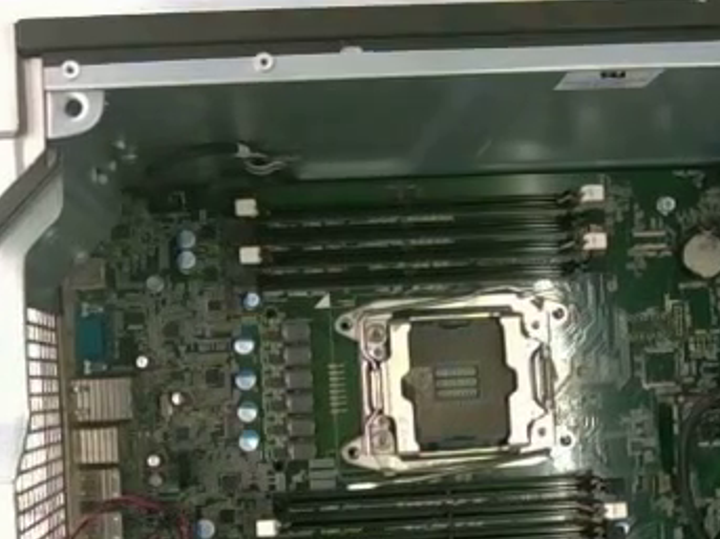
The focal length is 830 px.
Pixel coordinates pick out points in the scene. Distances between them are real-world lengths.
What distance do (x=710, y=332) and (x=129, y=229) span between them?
0.26m

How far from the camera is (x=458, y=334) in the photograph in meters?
0.36

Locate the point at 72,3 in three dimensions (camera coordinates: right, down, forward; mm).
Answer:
(-134, -124, 389)

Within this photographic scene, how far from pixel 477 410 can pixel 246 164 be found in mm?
144

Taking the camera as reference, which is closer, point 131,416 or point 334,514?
point 131,416

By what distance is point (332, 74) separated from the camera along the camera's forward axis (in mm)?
223

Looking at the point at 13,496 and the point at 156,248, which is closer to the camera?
the point at 13,496

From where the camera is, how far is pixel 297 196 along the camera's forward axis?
0.36 metres

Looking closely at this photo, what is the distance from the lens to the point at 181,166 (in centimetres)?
32.2

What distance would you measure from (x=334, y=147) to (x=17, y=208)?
0.431 feet

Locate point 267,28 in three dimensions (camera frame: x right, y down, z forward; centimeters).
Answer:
(-2.4, -6.2, 22.0)

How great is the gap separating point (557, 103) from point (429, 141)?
0.180 feet

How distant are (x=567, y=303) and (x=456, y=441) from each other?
79 mm

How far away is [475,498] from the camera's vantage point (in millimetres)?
357

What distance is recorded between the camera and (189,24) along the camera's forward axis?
8.57 inches

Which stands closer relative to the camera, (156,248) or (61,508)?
(61,508)

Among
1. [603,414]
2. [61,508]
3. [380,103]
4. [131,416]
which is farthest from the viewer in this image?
[603,414]

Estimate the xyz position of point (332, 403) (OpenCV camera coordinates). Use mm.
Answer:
(-12, 58, 357)

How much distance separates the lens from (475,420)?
361 mm

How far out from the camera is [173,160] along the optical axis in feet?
1.03

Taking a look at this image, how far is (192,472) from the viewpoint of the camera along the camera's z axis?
1.131 feet

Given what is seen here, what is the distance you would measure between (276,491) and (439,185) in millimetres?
151

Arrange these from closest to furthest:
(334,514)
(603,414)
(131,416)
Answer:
(131,416)
(334,514)
(603,414)
